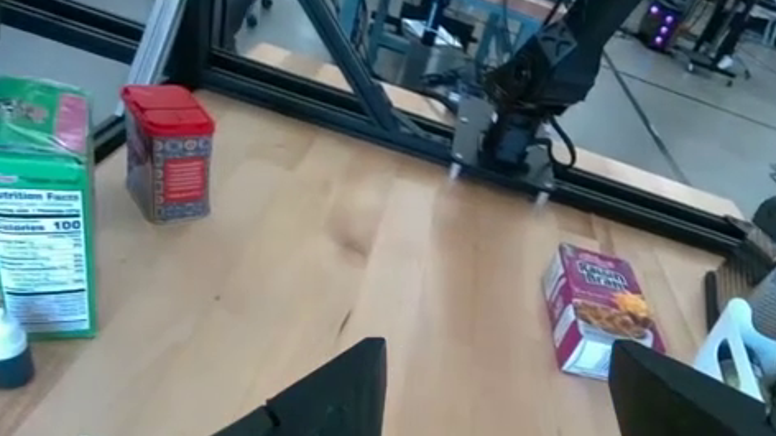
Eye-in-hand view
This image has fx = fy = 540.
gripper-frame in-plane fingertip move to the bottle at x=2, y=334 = 232 millimetres left and 64 millimetres down
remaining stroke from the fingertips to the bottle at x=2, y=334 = 135 millimetres
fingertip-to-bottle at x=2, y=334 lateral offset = 232 millimetres left
